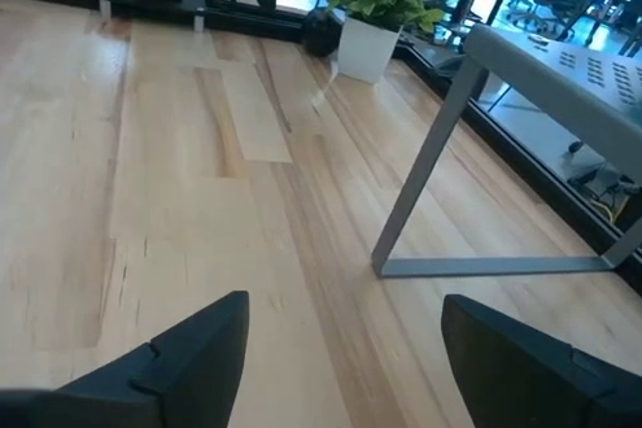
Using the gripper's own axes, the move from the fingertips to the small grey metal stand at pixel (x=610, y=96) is nine centimetres right, five centimetres up and five centimetres forward.
